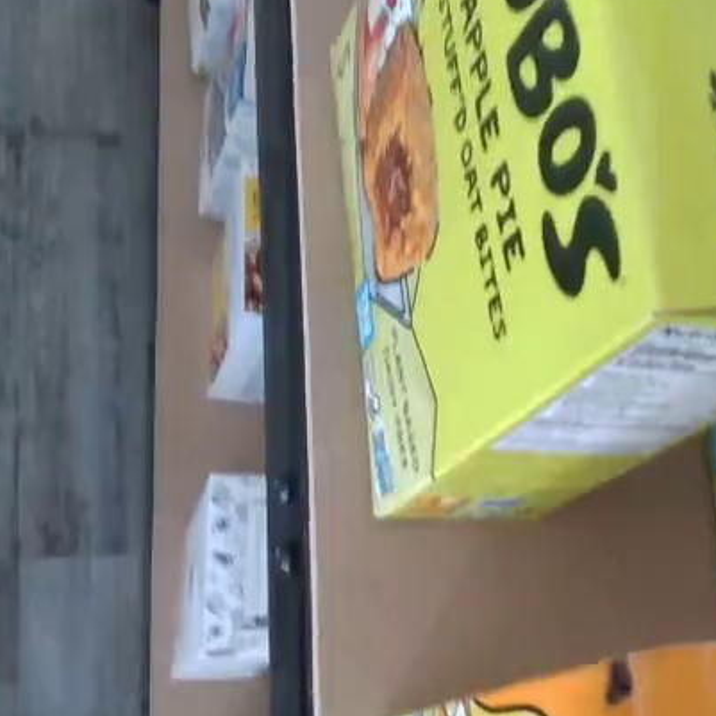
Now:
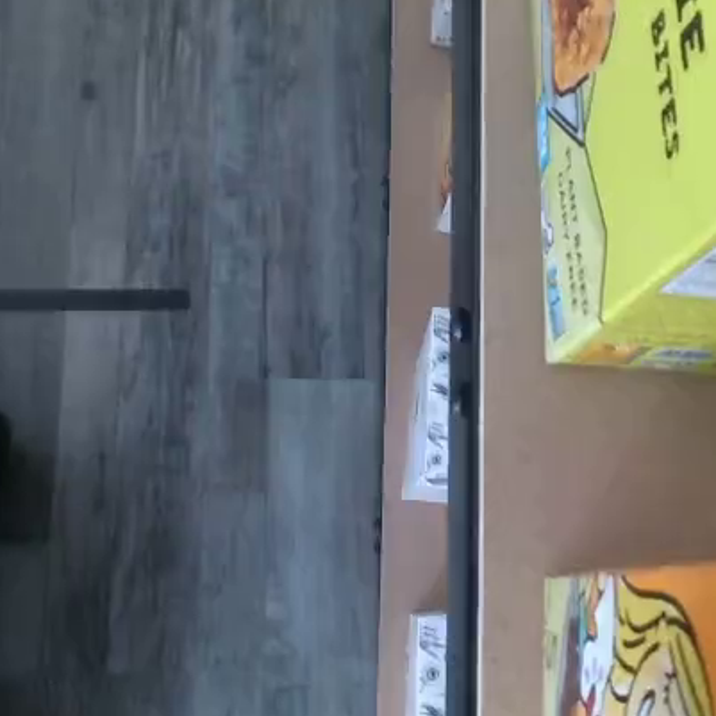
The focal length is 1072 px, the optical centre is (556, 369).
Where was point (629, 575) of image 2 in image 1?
[482, 697]
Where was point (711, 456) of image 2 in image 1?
[525, 594]
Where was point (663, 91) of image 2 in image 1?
[488, 287]
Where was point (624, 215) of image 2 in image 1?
[454, 385]
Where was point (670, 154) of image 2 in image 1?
[498, 336]
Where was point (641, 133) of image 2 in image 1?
[469, 318]
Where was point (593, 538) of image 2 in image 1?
[424, 679]
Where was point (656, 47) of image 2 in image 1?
[480, 252]
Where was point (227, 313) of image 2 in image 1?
out of view
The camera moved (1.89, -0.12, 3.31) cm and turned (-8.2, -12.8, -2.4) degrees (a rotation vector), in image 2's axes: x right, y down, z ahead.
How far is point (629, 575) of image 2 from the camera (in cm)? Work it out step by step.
In image 1: (482, 697)
Lens distortion: small
With the camera's turn undone = (482, 697) rotated by (8.2, 12.8, 2.4) degrees = (712, 538)
Parallax in x = 712 - 629 = 83 px
Pixels from centre = 712 - 556 = 156 px
Depth = (focal length × move right - pixels from centre × move ahead) / parallax = (1072 × 1.89 - 156 × 3.31) / 83 = (2026.08 - 516.36) / 83 = 1509.72 / 83 = 18.2 cm
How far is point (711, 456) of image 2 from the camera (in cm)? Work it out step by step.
In image 1: (525, 594)
Lens distortion: small
With the camera's turn undone = (525, 594) rotated by (8.2, 12.8, 2.4) degrees = (759, 443)
Parallax in x = 759 - 711 = 48 px
Pixels from centre = 759 - 556 = 203 px
Depth = (focal length × move right - pixels from centre × move ahead) / parallax = (1072 × 1.89 - 203 × 3.31) / 48 = (2026.08 - 671.93) / 48 = 1354.15 / 48 = 28.2 cm
